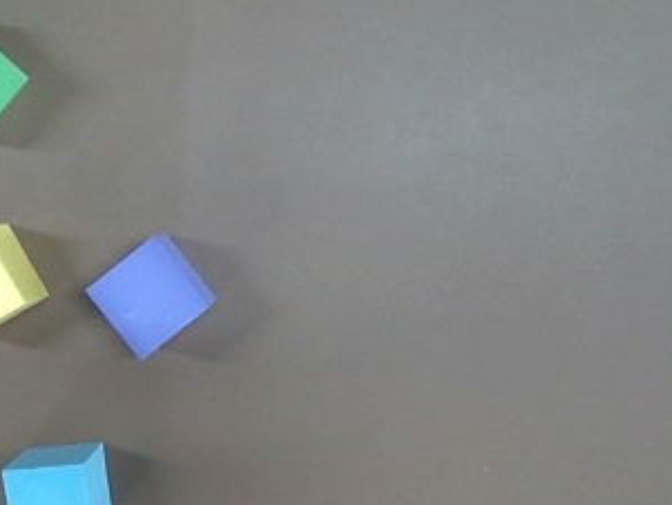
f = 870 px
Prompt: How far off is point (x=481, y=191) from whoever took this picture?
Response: 63.6 cm.

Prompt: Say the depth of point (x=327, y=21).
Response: 62.7 cm.

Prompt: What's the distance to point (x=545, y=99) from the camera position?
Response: 63.5 cm.

